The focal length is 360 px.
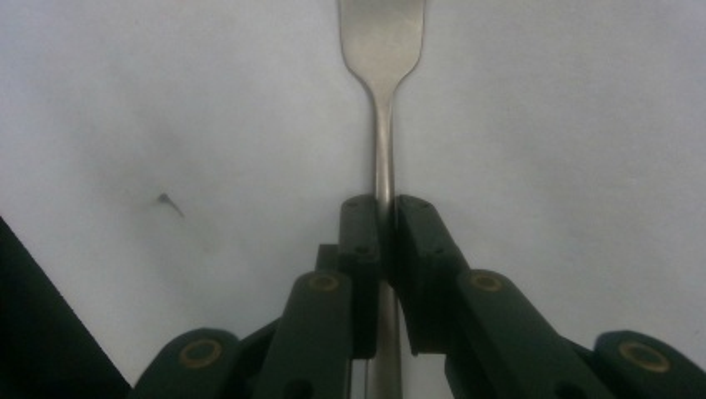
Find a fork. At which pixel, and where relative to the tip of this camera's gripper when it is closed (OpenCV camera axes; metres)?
[383, 92], offset (-0.001, -0.035, -0.016)

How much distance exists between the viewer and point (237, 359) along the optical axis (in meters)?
0.054

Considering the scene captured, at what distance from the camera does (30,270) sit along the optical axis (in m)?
0.115

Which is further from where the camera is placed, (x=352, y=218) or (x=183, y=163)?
(x=183, y=163)

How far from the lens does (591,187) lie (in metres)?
0.109

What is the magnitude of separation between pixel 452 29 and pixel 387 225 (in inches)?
2.38

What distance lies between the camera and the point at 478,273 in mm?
71

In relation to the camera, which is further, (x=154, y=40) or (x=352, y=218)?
(x=154, y=40)

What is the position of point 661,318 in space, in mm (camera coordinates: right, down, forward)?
(98, 38, 114)

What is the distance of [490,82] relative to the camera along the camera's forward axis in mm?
106

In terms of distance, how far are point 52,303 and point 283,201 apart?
83 mm

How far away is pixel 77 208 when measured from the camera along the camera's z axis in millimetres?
112

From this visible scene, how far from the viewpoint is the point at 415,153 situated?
10.8cm

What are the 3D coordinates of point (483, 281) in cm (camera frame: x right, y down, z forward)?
(2.5, 1.5, 6.8)

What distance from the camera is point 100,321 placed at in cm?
11.7

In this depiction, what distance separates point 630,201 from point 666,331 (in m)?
0.044
